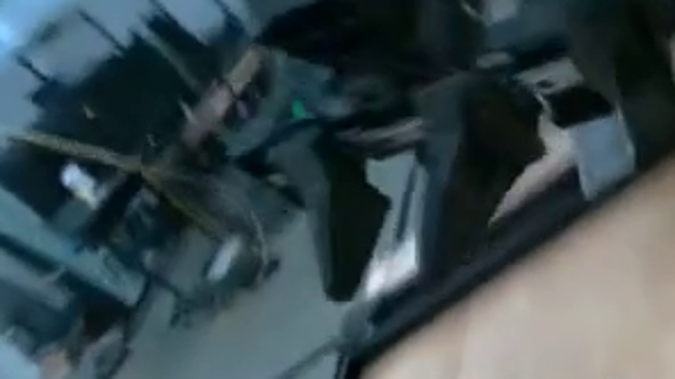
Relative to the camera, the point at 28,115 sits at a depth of 505 cm.
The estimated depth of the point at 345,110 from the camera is 34 cm.
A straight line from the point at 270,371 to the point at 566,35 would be 331 cm long.
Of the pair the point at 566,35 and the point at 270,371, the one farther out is the point at 270,371.
